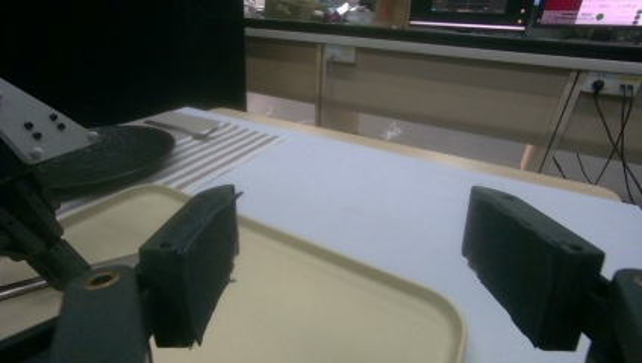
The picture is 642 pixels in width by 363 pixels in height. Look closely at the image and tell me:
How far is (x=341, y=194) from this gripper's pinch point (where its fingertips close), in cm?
31.2

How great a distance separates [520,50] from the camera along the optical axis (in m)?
1.330

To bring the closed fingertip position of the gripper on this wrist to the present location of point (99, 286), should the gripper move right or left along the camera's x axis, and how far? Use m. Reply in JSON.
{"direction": "left", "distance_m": 0.049}

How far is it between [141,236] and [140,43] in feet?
2.234

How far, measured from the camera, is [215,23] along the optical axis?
3.408 feet

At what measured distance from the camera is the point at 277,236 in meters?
0.329

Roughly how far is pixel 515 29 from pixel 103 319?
208.1 centimetres

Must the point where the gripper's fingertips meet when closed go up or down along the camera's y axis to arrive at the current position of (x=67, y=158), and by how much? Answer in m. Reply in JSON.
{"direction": "up", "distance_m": 0.039}

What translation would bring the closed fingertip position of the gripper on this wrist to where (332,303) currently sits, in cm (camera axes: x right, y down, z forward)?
(0.1, 9.2, 15.2)

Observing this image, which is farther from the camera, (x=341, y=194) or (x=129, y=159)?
(x=129, y=159)

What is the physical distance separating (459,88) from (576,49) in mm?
438

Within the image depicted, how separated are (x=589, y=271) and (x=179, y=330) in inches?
3.44

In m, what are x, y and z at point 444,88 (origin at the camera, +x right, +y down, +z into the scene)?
(0.577, -0.432, 1.528)

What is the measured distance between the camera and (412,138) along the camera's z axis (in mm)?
1690

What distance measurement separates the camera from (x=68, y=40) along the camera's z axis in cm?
66.8

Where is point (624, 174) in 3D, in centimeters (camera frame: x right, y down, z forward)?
(125.0, -2.6, 134.3)

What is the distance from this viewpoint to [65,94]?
26.81 inches

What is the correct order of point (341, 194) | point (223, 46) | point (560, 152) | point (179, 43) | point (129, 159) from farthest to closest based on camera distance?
point (560, 152)
point (223, 46)
point (179, 43)
point (129, 159)
point (341, 194)

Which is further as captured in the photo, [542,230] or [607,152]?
[607,152]

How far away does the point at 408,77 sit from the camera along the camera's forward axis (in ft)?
5.142

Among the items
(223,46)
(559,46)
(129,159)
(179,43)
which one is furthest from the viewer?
(559,46)

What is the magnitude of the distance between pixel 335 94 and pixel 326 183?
1.382 meters

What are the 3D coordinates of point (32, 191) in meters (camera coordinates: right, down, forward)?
(-0.218, 0.008, 0.247)

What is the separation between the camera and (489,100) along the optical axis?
4.860ft

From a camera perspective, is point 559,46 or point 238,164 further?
point 559,46

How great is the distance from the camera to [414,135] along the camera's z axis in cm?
168.0

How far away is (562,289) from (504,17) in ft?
6.640
